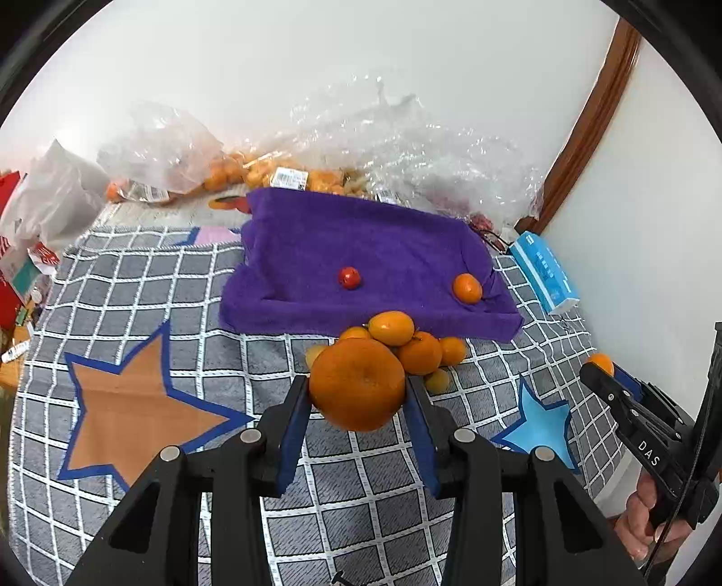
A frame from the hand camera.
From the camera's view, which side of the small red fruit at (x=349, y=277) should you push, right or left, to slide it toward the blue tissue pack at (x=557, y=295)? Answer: Left
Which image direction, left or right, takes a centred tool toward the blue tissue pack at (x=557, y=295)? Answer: Right
